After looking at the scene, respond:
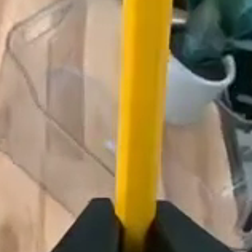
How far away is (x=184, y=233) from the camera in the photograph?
0.290 feet

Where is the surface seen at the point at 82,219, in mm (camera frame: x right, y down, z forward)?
(-8, 17, 93)

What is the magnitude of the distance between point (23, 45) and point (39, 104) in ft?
0.265

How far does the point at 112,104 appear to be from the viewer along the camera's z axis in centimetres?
57.7

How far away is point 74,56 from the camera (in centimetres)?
59.4

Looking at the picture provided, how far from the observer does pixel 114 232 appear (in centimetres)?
8.9

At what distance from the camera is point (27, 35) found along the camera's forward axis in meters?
0.575

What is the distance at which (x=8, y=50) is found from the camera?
542mm

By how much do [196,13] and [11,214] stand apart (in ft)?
0.839

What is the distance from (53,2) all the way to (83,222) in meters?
0.572

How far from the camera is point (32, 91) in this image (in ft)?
1.737

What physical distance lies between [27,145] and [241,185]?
25.6cm

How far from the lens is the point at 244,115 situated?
94.0 cm

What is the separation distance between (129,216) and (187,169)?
0.484 metres

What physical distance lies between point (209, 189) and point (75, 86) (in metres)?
0.184

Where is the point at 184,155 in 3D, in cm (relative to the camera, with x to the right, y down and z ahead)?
(6.4, 3.3, 58.5)

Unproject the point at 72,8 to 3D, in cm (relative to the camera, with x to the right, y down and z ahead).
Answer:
(-6.8, -14.6, 64.5)

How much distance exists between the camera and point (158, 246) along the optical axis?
3.63 inches
